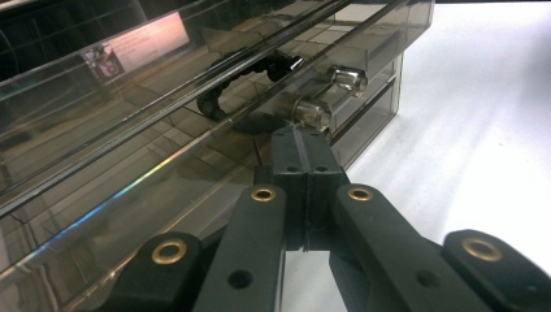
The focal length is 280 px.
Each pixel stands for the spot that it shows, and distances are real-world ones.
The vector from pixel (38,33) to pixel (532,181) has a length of 1.912 meters.
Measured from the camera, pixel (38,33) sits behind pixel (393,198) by 1.222 meters.
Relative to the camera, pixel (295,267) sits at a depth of 0.147 meters.
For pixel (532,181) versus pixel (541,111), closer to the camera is pixel (532,181).
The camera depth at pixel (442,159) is 0.185 meters.
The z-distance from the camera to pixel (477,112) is 0.213 meters.
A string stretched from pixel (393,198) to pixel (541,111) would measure 0.137 meters.
